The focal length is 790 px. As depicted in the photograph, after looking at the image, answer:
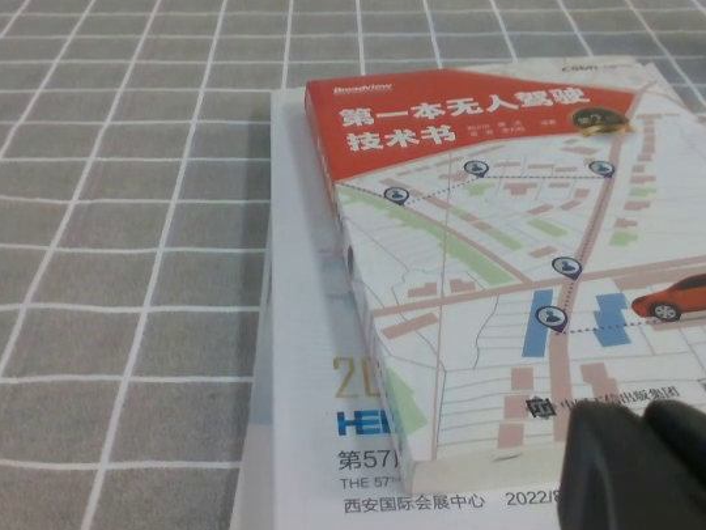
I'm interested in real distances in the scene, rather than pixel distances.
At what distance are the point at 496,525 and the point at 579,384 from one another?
2.03 inches

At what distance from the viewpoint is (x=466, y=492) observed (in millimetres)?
242

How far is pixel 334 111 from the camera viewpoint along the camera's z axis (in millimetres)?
391

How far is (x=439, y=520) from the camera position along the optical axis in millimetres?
236

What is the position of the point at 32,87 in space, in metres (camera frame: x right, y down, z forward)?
(-0.199, -0.110, 0.492)

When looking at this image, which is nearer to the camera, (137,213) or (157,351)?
(157,351)

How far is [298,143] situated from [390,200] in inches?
3.69

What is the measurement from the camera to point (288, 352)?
28.9 centimetres

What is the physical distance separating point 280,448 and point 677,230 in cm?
17.3

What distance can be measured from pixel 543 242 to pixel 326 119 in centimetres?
13.2

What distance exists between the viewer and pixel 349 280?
1.041ft

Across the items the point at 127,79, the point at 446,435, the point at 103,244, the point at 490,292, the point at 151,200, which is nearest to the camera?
the point at 446,435

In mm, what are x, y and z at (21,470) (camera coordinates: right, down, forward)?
(-114, 71, 270)

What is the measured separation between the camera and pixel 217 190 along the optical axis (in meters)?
0.403

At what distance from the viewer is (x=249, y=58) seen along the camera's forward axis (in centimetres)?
52.3

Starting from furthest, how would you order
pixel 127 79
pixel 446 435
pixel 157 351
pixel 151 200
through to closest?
pixel 127 79
pixel 151 200
pixel 157 351
pixel 446 435

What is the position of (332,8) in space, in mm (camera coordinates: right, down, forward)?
(-15, -187, 587)

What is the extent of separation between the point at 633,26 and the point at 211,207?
33.5 centimetres

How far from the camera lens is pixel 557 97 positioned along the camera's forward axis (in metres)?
0.393

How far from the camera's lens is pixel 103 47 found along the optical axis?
0.536m

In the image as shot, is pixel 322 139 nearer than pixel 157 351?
No

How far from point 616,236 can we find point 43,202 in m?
0.271

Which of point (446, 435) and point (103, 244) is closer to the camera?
point (446, 435)
